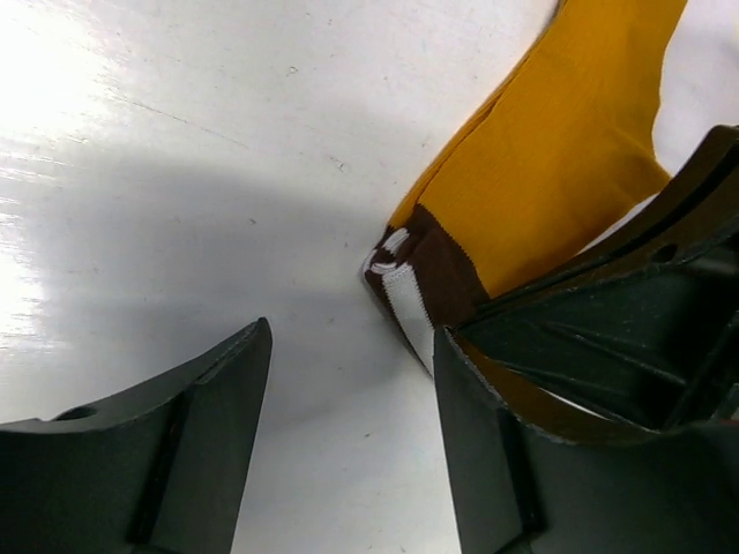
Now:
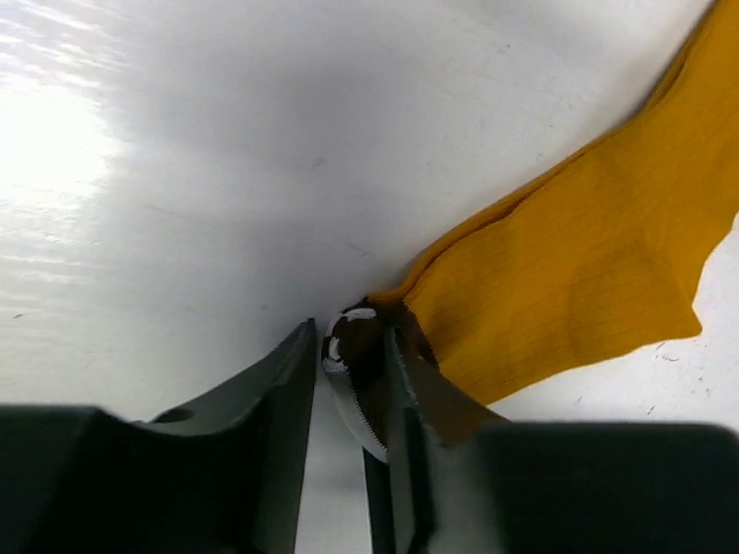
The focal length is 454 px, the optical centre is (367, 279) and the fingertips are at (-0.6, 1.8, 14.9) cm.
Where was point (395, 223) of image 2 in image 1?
[381, 140]
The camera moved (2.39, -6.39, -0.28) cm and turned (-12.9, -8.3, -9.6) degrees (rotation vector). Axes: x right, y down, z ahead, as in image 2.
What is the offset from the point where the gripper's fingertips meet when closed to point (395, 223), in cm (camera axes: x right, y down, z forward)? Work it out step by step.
Same point in image 1: (381, 140)
Lens distortion: small
Corrected for the turn = (381, 140) rotated by (12.9, 8.3, 9.6) degrees = (488, 25)
Disparity in y = 25 - 223 = -198 px
Pixels from centre = 25 - 279 = -254 px
Depth = (focal length * move down - pixels from centre * move ahead) / disparity = (454 * (-6.39) - (-254) * (-0.28)) / (-198) = (-2901.06 - 71.12) / (-198) = -2972.18 / (-198) = 15.0 cm
Right of the camera = (x - centre x) * depth / focal length = (395 - 367) * 15.0 / 454 = 0.9 cm
Down from the camera = (y - centre y) * depth / focal length = (223 - 279) * 15.0 / 454 = -1.9 cm
Offset = (right, down, depth) - fingertips = (0.9, -1.9, 15.0) - (-0.6, 1.8, 14.9) = (1.5, -3.7, 0.1) cm
Would closing now pinch that exact spot? no
